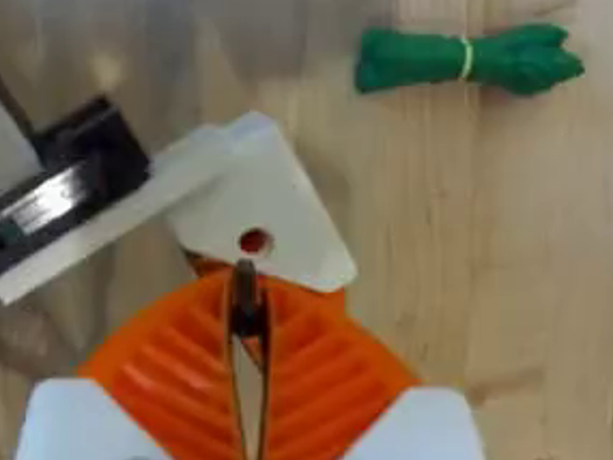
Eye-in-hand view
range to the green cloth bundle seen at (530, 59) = 361 mm.
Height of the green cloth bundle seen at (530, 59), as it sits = 30 mm.
